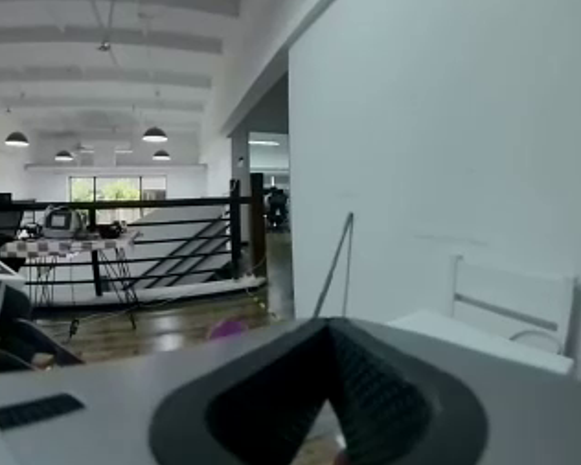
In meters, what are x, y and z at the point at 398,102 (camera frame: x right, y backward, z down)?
(0.373, -0.850, -0.451)

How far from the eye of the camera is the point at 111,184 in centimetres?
526.6

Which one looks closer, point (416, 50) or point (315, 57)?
point (416, 50)

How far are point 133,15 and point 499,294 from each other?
4954 mm

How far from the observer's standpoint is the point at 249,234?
3.118 meters

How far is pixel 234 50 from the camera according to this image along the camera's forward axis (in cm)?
319.4

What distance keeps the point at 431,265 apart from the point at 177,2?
4093mm

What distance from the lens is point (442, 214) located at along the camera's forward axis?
74.9 cm

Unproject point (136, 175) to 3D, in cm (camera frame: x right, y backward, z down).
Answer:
(-311.0, -526.7, -104.2)

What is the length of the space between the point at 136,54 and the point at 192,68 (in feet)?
3.498

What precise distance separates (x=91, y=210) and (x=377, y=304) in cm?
250.0

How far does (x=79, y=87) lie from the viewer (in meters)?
4.613

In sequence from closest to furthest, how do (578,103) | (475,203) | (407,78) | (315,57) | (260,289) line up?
(578,103), (475,203), (407,78), (315,57), (260,289)

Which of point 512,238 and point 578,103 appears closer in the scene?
point 578,103

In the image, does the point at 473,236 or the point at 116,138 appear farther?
the point at 116,138

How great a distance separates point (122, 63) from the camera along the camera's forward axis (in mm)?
4277

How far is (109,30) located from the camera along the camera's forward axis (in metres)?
3.375

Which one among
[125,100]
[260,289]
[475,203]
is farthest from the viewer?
[125,100]

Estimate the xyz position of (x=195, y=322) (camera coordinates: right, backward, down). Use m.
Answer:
(-0.777, -2.288, 0.748)

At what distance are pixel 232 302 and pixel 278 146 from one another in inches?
112.71

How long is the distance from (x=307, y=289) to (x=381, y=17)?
1494mm

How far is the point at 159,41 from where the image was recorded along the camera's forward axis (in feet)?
12.205

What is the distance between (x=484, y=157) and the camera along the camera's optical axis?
1.935 feet
